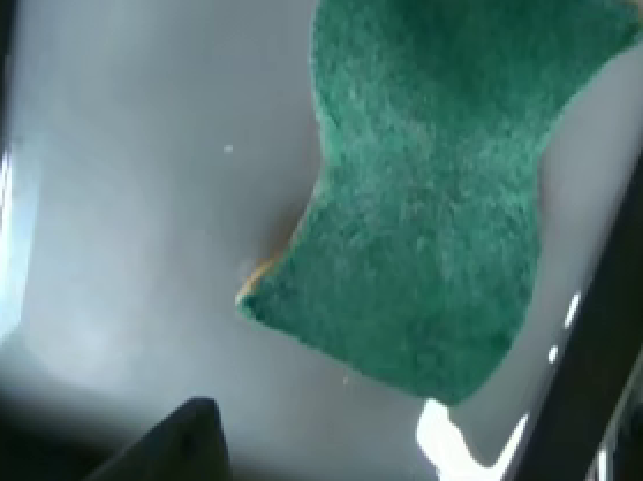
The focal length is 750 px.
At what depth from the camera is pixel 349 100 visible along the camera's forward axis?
0.579ft

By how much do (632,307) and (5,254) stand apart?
18.2cm

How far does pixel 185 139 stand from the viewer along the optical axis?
0.214m

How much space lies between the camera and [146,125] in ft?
0.703

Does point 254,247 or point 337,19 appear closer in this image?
point 337,19

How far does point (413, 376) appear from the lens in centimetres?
19.7

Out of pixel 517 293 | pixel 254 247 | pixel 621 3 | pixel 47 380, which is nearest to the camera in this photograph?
pixel 621 3

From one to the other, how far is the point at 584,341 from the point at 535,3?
0.101 meters

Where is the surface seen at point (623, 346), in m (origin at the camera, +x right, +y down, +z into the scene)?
(0.082, 0.029, 0.197)

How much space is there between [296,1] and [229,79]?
28 millimetres

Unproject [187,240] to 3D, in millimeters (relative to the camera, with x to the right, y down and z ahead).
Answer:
(-38, -1, 226)

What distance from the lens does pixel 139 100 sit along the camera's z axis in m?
0.211

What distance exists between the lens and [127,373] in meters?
0.247

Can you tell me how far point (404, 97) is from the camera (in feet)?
0.558

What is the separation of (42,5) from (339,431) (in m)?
0.151

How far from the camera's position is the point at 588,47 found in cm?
16.1

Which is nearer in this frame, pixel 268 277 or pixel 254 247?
pixel 268 277

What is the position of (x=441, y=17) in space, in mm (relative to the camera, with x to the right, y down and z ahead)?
(27, -50, 161)

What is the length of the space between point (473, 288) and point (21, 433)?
0.527 feet

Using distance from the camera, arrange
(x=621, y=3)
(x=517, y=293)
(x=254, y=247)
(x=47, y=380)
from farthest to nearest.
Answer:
(x=47, y=380), (x=254, y=247), (x=517, y=293), (x=621, y=3)

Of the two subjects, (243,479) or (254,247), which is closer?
(254,247)

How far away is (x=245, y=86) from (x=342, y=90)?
0.039 metres

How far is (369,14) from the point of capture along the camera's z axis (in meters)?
0.165
